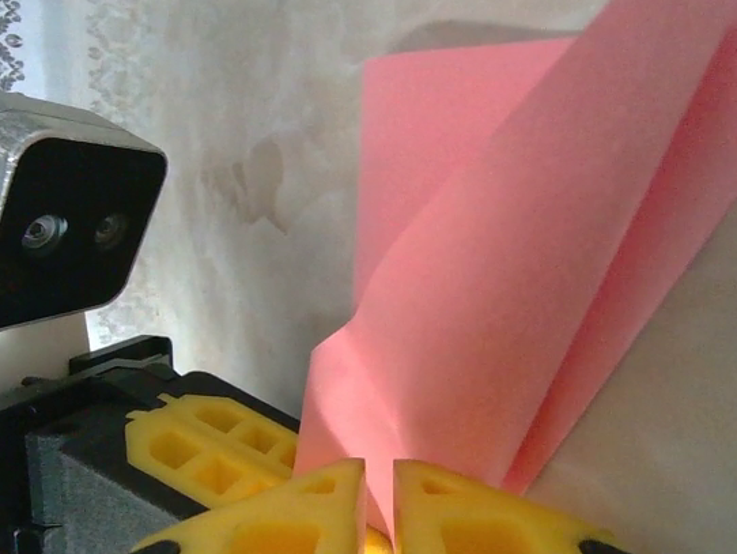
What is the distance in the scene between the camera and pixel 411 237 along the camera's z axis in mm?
104

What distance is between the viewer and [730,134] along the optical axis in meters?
0.060

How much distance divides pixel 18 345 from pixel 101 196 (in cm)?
5.1

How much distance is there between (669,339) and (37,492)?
12.2 centimetres

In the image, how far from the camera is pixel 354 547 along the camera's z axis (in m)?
0.065

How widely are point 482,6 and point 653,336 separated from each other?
0.197 ft

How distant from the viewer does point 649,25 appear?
0.218 ft

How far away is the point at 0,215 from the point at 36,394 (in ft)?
0.143

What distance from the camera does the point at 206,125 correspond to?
0.210m

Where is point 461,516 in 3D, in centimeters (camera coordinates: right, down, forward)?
(1.2, 3.2, 7.0)

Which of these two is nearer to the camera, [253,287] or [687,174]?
[687,174]

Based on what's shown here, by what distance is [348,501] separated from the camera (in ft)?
0.240

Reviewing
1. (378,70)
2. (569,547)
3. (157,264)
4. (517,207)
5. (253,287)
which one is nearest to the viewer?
(569,547)

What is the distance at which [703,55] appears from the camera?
0.202ft

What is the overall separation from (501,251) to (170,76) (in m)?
0.213

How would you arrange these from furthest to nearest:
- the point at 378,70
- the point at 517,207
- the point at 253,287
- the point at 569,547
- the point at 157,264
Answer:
the point at 157,264
the point at 253,287
the point at 378,70
the point at 517,207
the point at 569,547

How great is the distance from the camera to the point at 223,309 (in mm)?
206

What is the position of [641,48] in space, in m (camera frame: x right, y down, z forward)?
(0.035, -0.029, 0.067)

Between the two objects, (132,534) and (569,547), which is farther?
(132,534)

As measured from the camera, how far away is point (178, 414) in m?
0.126

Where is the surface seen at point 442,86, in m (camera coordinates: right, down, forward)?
(0.014, -0.035, 0.098)

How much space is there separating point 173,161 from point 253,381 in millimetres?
122

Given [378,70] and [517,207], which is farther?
[378,70]
